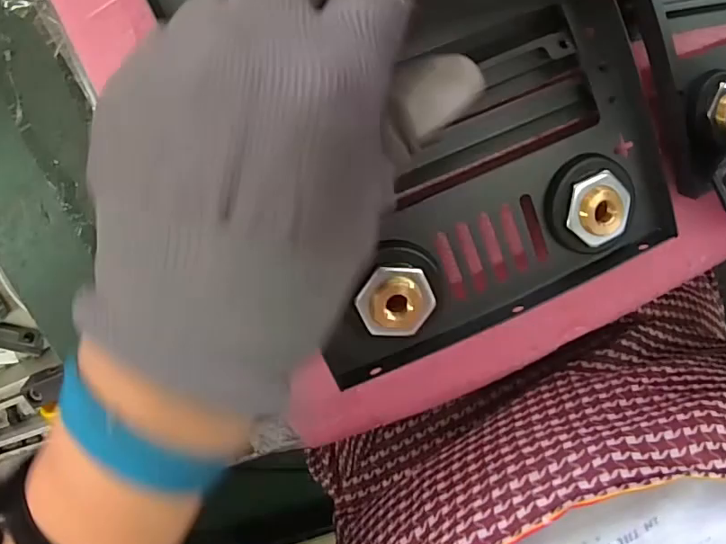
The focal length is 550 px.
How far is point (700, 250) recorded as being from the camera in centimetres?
24.5

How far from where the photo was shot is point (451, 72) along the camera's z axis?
0.155 metres

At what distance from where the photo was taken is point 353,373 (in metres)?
0.211

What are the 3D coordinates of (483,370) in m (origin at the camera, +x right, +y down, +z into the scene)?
(0.057, 0.046, 0.253)

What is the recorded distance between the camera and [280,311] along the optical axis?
0.417 feet

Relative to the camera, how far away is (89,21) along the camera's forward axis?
173 millimetres

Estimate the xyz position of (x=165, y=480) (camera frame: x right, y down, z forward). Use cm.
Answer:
(-5.2, 5.7, 13.5)

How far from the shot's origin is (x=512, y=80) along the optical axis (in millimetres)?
199

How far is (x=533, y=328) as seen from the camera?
0.823 ft

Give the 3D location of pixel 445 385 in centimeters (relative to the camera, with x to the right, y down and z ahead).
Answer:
(3.9, 5.3, 25.2)

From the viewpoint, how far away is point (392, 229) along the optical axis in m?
0.203

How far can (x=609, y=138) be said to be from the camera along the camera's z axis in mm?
200
